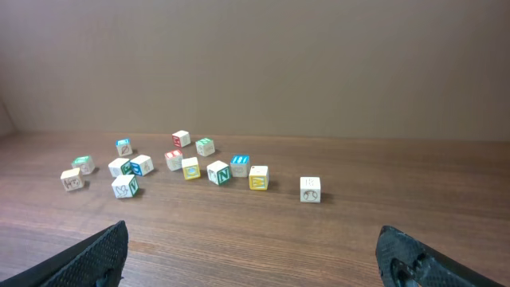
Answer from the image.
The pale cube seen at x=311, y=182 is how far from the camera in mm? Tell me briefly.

Measured from the camera, the pale cube seen at x=311, y=182 is 398 mm away.

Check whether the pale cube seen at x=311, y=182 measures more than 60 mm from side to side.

No.

